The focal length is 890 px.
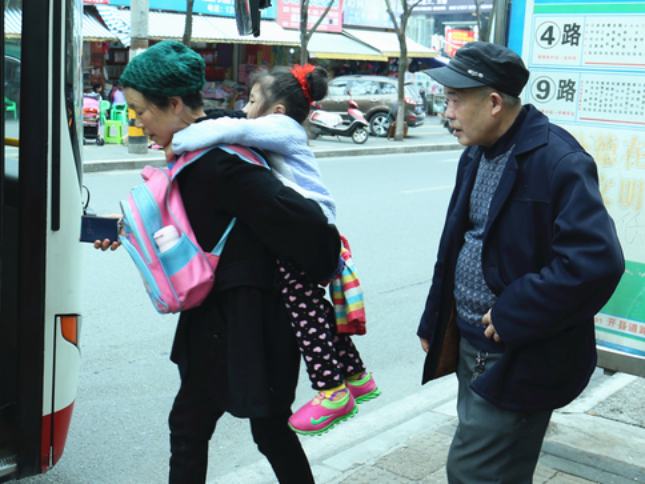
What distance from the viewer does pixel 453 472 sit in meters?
2.88

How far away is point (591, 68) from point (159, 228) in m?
2.30

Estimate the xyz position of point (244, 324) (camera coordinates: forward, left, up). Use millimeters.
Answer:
(2723, 241, -253)

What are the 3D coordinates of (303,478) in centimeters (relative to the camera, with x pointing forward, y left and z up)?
(314, 7, -82)

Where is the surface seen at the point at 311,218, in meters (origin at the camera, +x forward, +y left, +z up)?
(2.65, 0.04, 0.07)

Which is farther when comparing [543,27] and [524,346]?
[543,27]

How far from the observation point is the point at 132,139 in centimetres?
1687

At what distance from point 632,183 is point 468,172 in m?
1.40

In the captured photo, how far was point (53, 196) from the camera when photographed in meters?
3.05

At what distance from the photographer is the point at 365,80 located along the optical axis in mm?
27215

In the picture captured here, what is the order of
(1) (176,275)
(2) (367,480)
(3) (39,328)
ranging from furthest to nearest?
(2) (367,480) > (3) (39,328) > (1) (176,275)

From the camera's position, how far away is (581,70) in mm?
4104

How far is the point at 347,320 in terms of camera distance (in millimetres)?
2909

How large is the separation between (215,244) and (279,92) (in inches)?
22.1

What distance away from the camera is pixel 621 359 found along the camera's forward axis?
13.6 feet

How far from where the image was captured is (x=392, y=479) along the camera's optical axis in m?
3.95

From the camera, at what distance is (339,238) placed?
9.07 feet

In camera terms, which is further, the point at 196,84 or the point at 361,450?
the point at 361,450

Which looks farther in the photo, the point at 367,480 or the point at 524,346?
the point at 367,480

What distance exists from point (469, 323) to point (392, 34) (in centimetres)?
3401

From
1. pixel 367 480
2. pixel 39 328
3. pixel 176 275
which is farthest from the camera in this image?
pixel 367 480

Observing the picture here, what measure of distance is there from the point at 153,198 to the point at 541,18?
2.31 m

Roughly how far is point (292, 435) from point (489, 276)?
2.87 feet
